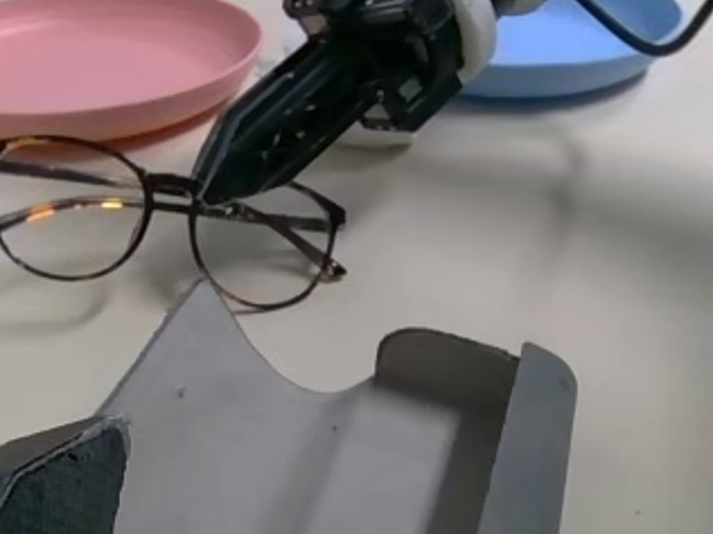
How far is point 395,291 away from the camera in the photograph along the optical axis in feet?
1.044

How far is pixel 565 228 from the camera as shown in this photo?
1.163 feet

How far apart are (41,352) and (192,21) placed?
296 mm

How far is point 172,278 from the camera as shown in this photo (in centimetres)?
32.9

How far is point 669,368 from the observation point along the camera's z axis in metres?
0.280

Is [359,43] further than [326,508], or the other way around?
[359,43]

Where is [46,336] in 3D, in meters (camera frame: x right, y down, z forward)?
(-0.105, 0.024, 0.301)

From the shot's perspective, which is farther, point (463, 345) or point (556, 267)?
point (556, 267)

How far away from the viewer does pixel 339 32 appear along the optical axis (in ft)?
1.056

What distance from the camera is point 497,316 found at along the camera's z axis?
0.997ft

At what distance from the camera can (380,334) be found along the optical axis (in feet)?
0.972

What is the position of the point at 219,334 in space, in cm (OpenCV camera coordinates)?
(-4.1, 2.1, 27.0)

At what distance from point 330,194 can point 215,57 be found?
163 millimetres

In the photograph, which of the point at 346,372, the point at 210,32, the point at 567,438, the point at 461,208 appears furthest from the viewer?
the point at 210,32

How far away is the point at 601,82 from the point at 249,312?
0.251m

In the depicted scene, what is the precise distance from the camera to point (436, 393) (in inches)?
10.32

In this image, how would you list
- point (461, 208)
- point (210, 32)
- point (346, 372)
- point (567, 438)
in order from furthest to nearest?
1. point (210, 32)
2. point (461, 208)
3. point (346, 372)
4. point (567, 438)

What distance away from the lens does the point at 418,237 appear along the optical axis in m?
0.348

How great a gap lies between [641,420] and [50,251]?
0.742ft

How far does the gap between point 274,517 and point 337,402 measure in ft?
0.158

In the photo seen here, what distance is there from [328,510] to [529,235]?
159 millimetres

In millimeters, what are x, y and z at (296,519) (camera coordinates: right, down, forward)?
(-16, 67, 229)

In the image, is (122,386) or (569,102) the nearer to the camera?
(122,386)
